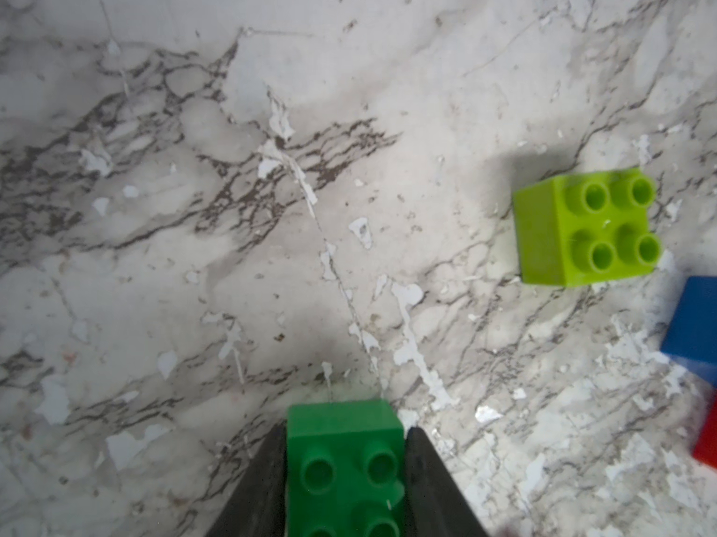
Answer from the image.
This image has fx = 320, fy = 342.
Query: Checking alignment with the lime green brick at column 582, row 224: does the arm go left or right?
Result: Looks like right.
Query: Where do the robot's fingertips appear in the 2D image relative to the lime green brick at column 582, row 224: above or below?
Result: In the 2D image, the robot's fingertips are below the lime green brick at column 582, row 224.
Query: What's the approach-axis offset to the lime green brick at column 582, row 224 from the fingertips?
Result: 0.028 metres in the pointing direction.
